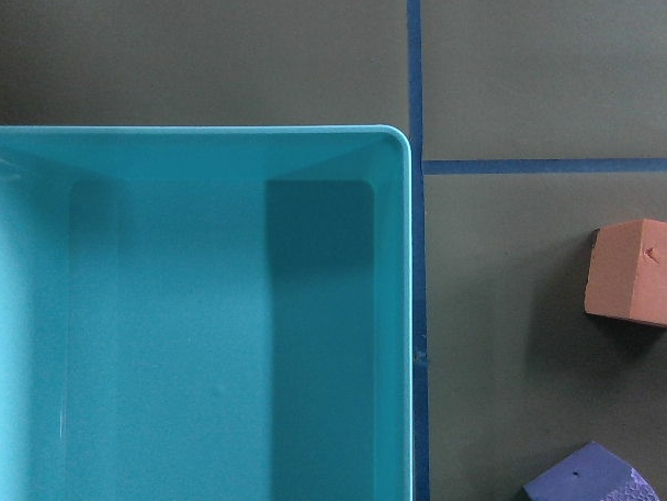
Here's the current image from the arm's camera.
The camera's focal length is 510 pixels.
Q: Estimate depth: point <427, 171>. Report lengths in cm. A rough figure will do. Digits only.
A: 37
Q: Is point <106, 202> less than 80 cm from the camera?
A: Yes
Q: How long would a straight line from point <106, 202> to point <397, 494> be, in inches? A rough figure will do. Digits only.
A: 11
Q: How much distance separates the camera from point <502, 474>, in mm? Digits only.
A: 362
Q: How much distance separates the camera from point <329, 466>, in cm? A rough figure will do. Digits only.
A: 36
